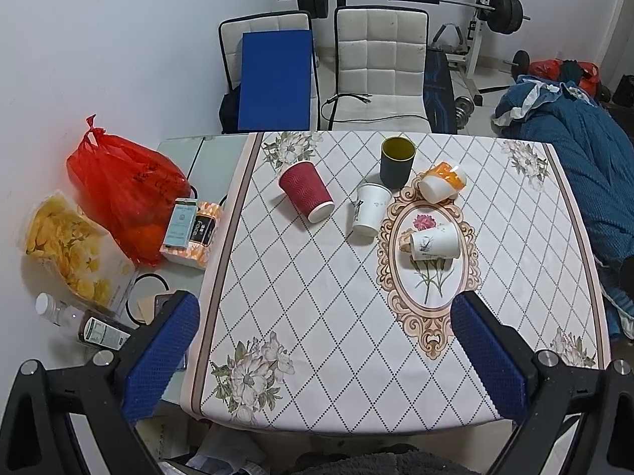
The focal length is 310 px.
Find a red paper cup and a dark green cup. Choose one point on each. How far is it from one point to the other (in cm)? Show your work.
Red paper cup: at (300, 182), depth ~ 63.3 cm
Dark green cup: at (397, 157), depth ~ 66.4 cm
Offset across the image ~ 21.7 cm
Depth offset = 66.4 - 63.3 = 3.1 cm
Straight-line distance = sqrt(offset across the image**2 + depth offset**2) = sqrt(21.7**2 + 3.1**2) = 21.9 cm
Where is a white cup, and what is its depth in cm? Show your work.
Pixel: (375, 198)
Opposite edges: (364, 235), (377, 184)
Span in pixels = sqrt((377 - 364)**2 + (235 - 184)**2) = 53 px
Actual span ~ 10.7 cm
Depth = focal length * actual span / span in pixels = 310 * 10.7 / 53 = 62.6 cm
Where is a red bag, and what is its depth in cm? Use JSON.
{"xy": [130, 189], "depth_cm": 55.6}
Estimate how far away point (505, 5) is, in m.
1.49
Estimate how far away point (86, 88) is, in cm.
50.7
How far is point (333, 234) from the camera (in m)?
0.65
